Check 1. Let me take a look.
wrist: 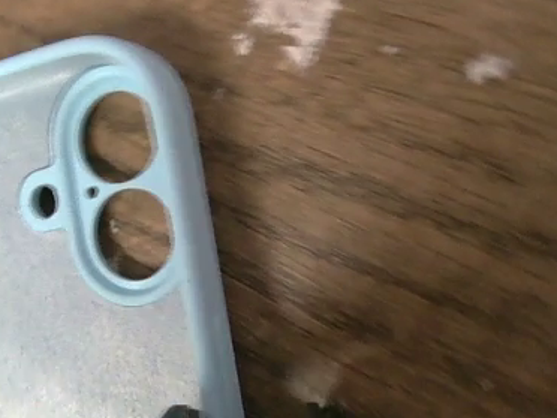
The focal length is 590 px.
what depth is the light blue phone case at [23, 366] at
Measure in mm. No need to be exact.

115 mm.

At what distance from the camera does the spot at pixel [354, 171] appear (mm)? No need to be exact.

93 mm.

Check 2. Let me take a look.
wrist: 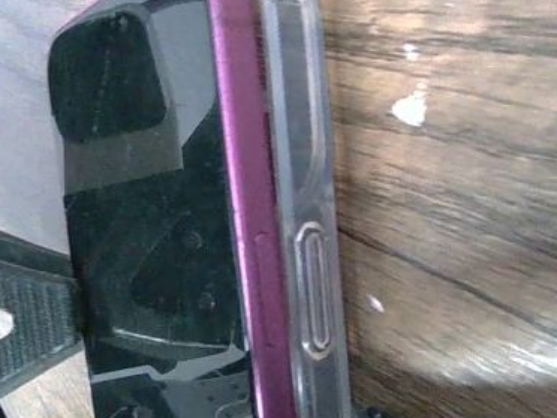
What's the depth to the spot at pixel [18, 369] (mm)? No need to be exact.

128 mm.

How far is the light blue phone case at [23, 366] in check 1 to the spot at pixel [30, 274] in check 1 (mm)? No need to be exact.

19 mm.

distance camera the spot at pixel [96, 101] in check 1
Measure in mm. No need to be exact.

106 mm.

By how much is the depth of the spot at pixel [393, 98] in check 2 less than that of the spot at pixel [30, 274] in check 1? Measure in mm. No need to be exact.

26 mm.

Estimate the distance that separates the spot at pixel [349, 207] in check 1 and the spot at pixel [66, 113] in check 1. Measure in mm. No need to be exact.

54 mm.

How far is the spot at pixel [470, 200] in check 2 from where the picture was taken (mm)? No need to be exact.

79 mm.

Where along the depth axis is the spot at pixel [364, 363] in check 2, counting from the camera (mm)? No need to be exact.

96 mm.

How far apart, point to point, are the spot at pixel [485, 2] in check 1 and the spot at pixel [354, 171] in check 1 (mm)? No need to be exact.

30 mm.

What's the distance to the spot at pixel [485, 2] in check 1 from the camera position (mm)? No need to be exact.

86 mm.

